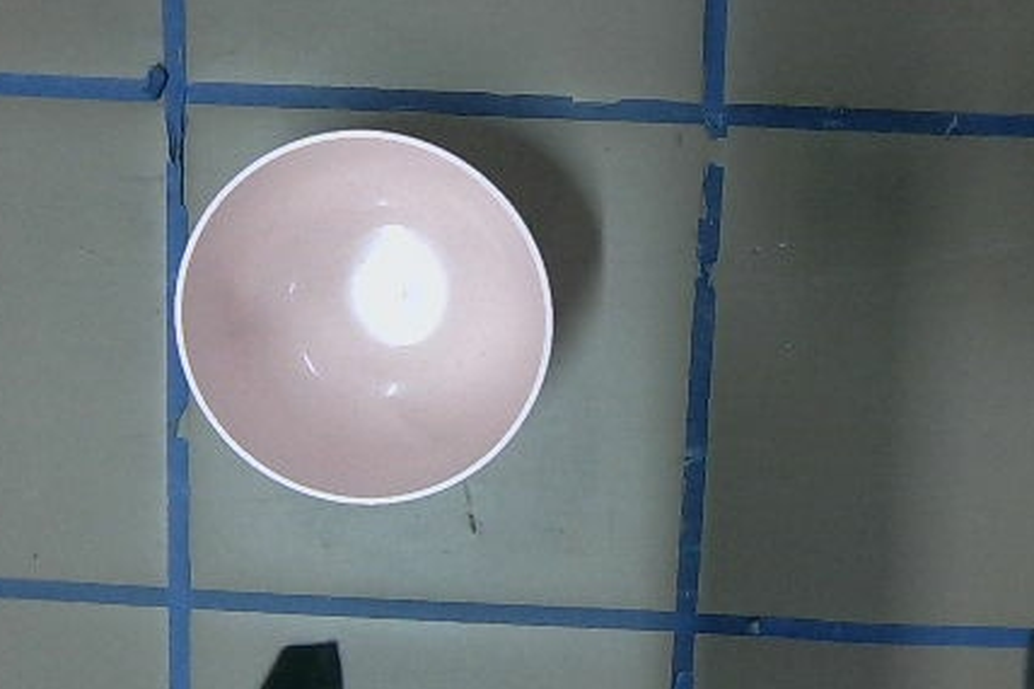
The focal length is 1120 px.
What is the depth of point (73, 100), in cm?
50.1
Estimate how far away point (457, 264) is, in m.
0.502
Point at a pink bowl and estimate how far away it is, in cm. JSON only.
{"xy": [366, 317], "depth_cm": 50.7}
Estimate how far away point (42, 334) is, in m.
0.517
